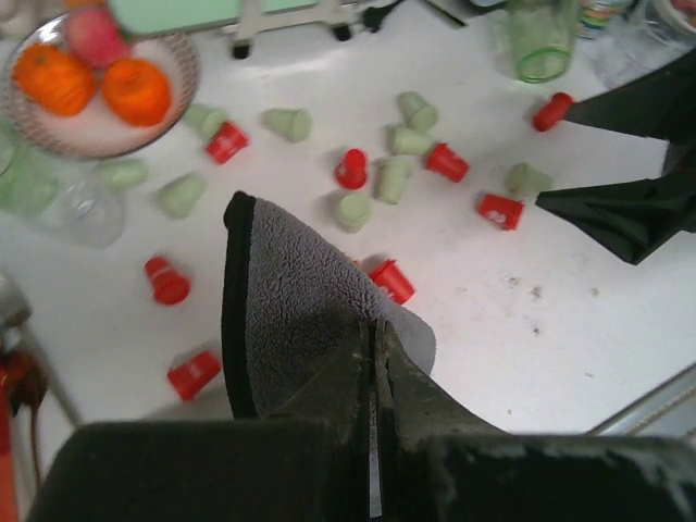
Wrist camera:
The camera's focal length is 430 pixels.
the spot at (604, 334) depth from viewpoint:
44.3 centimetres
the spot at (159, 260) depth estimate:
41.9 centimetres
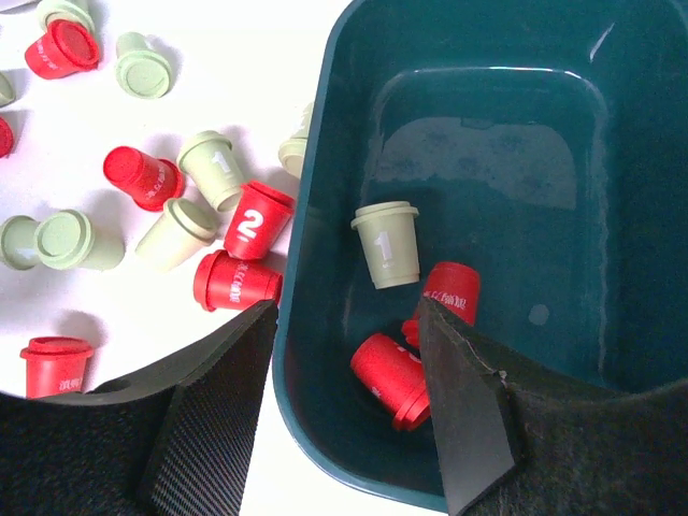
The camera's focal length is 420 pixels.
the spot at (269, 51) depth from viewpoint:
29.6 centimetres
the spot at (1, 329) depth estimate:
28.6 centimetres
